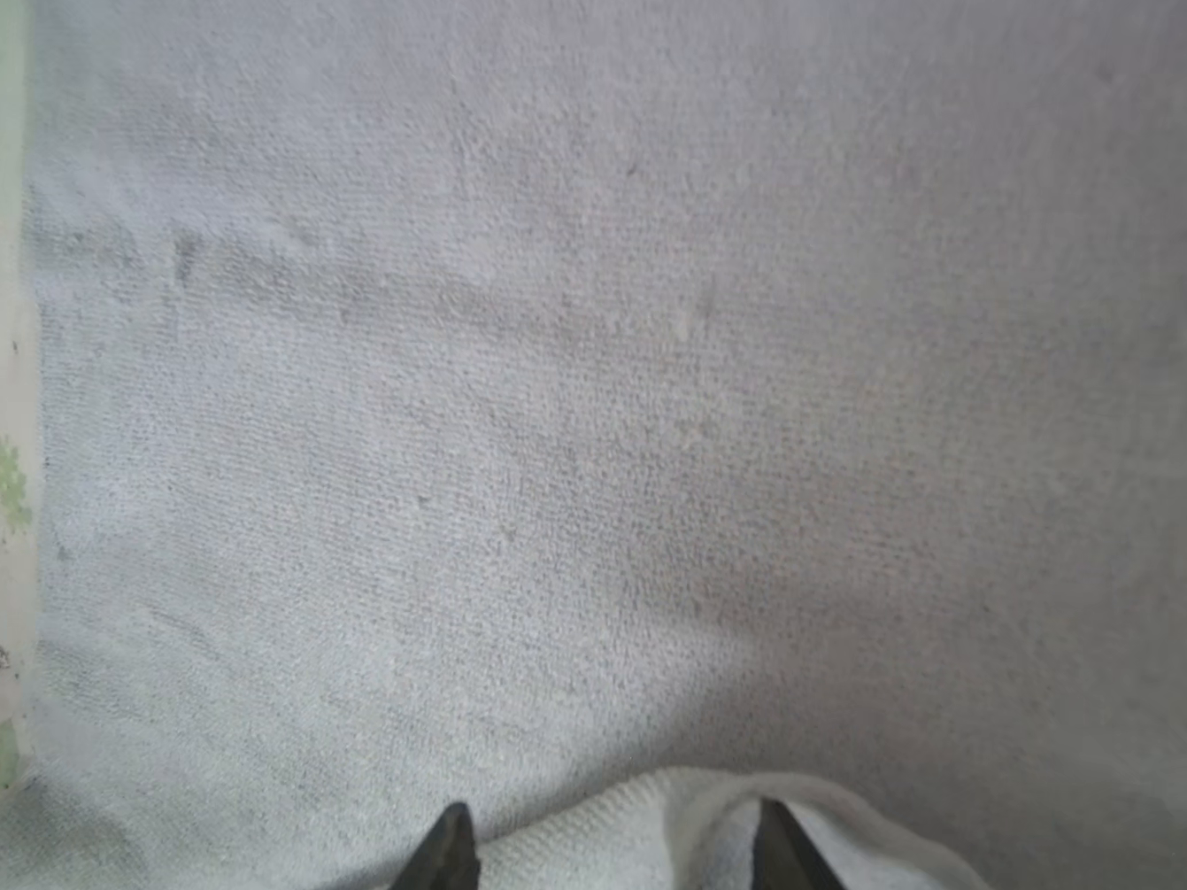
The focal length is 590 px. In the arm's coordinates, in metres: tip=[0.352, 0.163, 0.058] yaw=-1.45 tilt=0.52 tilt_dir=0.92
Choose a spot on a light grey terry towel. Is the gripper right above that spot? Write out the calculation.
Light grey terry towel: pixel (728, 350)
Spot straight below the gripper: (682, 708)
Error right in the picture ~ 0.009 m
Error up in the picture ~ 0.074 m
Picture right, in the arm's axes = (cos(yaw), sin(yaw)) = (cos(-1.45), sin(-1.45)) = (0.121, -0.993)
Picture up, in the arm's axes = (-sin(yaw), cos(yaw)) = (0.993, 0.121)
Move = error right * picture right + error up * picture up = 0.009 * (0.121, -0.993) + 0.074 * (0.993, 0.121) = (0.075, 0.000) m
Goal = tip + move = (0.352, 0.163) + (0.075, 0.000) = (0.427, 0.163) m
Distance to move = sqrt(0.075**2 + 0.000**2) = 0.075 m
Lined up (within 0.02 m)? 0.075 >= 0.02, so no
